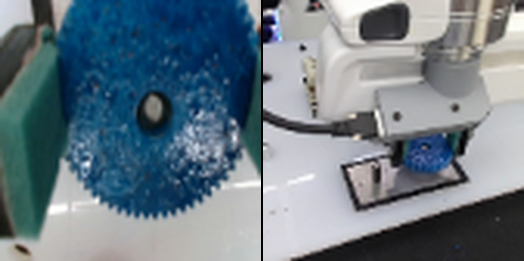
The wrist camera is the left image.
> Report the point-to-point distance between the spot at <76, 240> and the spot at <76, 216>.
[A] 1.0 cm
[B] 10.4 cm
[C] 2.2 cm
[D] 4.8 cm
D
> From where this photo was taken, how far away is the spot at <69, 203>?
[A] 58.5 cm
[B] 19.1 cm
[C] 33.5 cm
C
> What's the camera depth reading for the spot at <250, 191>?
[A] 32.3 cm
[B] 16.4 cm
A
> Could you check if the spot at <66, 212> is closer to the camera than 20 cm?
[A] Yes
[B] No
B
> For this image, is the spot at <66, 194> less than 14 cm away from the camera?
[A] Yes
[B] No
B
